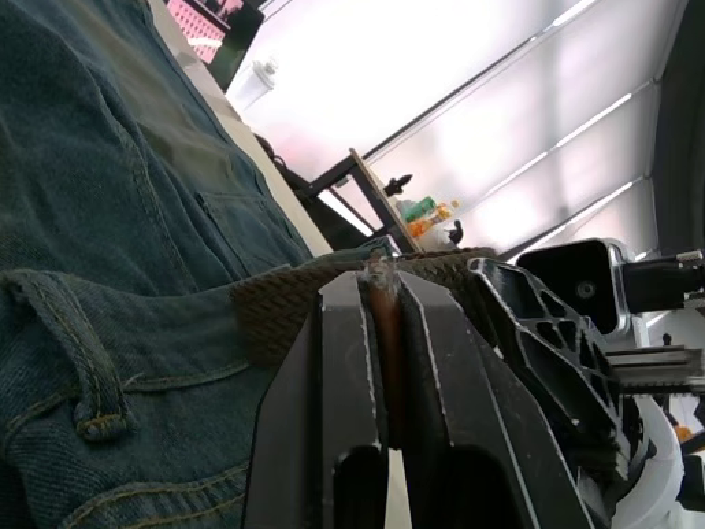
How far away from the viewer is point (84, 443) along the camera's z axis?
0.121 metres

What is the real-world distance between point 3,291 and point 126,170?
0.435 feet

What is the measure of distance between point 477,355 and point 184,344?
0.476ft

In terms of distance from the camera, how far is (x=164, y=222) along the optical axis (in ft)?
0.841

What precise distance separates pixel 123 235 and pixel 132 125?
0.086m

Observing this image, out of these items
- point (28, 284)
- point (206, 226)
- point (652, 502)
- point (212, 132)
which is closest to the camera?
point (28, 284)

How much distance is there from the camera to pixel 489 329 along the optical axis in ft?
0.398

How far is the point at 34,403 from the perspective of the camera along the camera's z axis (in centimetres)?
11.9

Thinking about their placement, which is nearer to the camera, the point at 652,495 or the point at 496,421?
the point at 496,421

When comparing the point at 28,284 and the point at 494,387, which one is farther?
the point at 28,284

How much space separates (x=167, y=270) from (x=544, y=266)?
164 mm

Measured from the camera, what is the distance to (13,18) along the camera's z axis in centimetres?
21.8

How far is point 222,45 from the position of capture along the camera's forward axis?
1.057 metres

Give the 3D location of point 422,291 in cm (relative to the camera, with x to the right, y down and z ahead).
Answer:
(1.1, 0.4, 8.7)

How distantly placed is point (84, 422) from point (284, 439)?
0.269ft

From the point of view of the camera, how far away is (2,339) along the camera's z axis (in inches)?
4.94

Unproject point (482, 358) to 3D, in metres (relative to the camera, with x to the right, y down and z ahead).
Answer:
(0.017, 0.012, 0.073)

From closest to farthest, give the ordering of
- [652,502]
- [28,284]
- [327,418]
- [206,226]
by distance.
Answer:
1. [327,418]
2. [28,284]
3. [652,502]
4. [206,226]

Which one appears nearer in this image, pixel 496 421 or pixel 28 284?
pixel 496 421

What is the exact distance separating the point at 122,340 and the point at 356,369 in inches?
4.71

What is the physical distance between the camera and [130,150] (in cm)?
26.2

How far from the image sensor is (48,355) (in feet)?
0.426

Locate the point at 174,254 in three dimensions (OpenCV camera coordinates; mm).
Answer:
(-84, -5, 249)
